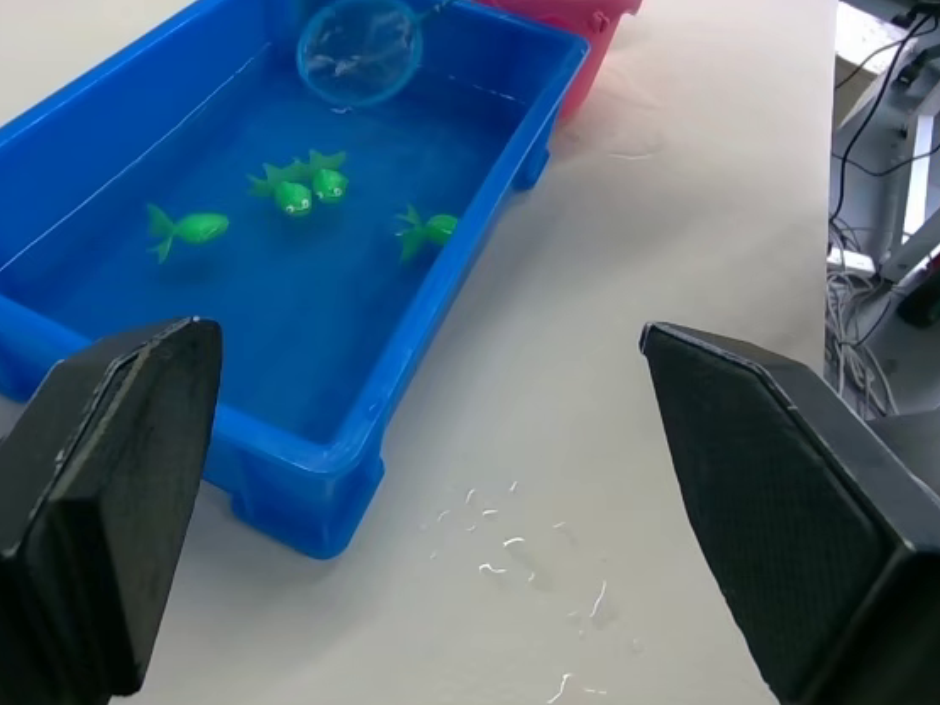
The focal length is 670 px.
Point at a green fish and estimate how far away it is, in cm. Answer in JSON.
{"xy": [204, 227], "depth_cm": 30.2}
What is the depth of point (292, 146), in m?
0.358
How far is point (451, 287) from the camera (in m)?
0.241
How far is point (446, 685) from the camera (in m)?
0.219
